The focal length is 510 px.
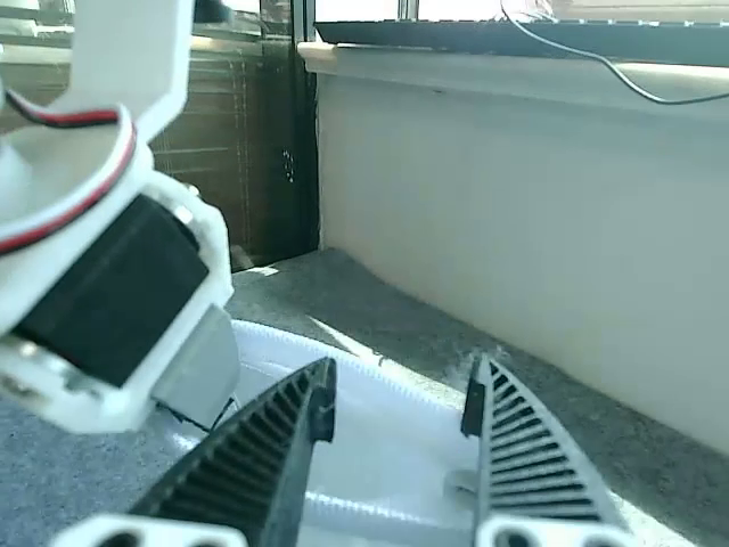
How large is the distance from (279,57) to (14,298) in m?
0.653

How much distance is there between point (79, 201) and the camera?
78 mm

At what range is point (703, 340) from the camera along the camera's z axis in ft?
1.249

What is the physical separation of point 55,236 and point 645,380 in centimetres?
44.9

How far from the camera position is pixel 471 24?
418mm

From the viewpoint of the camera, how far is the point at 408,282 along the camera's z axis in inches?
24.38

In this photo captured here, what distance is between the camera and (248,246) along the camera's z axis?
718mm

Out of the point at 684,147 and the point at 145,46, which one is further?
the point at 684,147

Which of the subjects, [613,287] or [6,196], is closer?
[6,196]

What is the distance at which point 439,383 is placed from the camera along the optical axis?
0.463 metres

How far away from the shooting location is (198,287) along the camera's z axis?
109 millimetres

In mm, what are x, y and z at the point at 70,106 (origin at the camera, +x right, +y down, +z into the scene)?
(-64, -35, 107)

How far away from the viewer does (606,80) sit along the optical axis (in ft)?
1.145

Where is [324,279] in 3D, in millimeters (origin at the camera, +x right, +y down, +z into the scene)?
(-67, 7, 647)

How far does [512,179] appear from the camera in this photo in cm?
46.7

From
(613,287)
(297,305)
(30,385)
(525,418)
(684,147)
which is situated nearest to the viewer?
(30,385)

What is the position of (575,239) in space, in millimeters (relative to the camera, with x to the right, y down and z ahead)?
(168, -29, 436)

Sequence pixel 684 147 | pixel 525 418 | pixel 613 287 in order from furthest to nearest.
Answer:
pixel 613 287 > pixel 684 147 > pixel 525 418

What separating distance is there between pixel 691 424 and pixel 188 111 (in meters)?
0.601

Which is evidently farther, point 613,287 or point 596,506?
point 613,287

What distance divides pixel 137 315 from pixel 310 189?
2.086 ft

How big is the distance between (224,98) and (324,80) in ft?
0.406

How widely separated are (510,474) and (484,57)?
0.403 m
